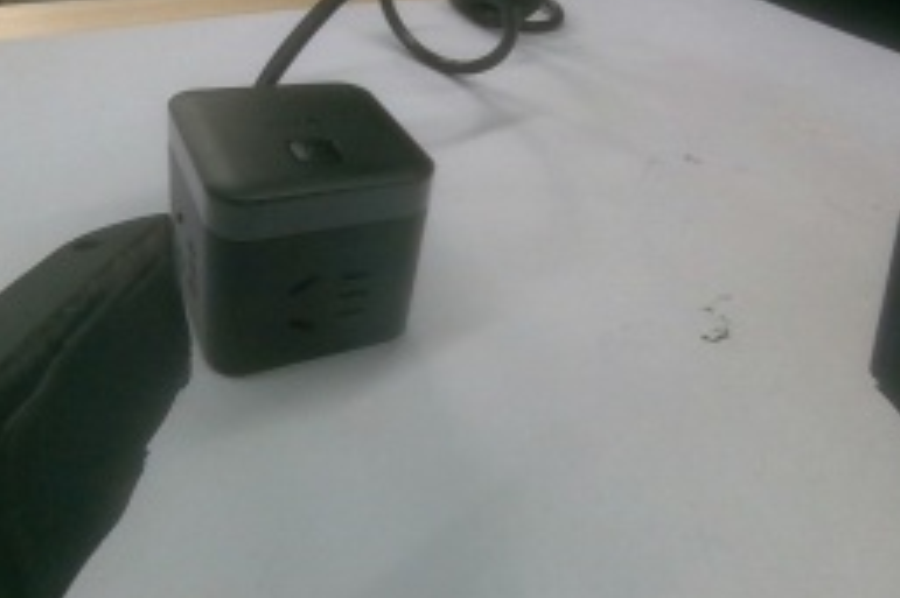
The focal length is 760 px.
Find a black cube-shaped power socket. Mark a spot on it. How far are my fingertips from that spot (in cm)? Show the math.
Where the fingertips would meet: at (524, 239), depth ≈ 11.2 cm
Black cube-shaped power socket: at (302, 173), depth ≈ 18.4 cm
Ahead = object depth - fingertip depth = 18.4 - 11.2 = 7.2 cm
Right of the fingertips ≈ -4.7 cm
Down from the fingertips ≈ -1.2 cm
Straight-line distance = √(ahead² + right² + down²) = √(7.2² + (-4.7)² + (-1.2)²) = 8.7 cm
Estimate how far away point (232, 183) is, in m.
0.18
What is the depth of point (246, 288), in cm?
18.6
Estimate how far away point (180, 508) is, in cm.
16.6
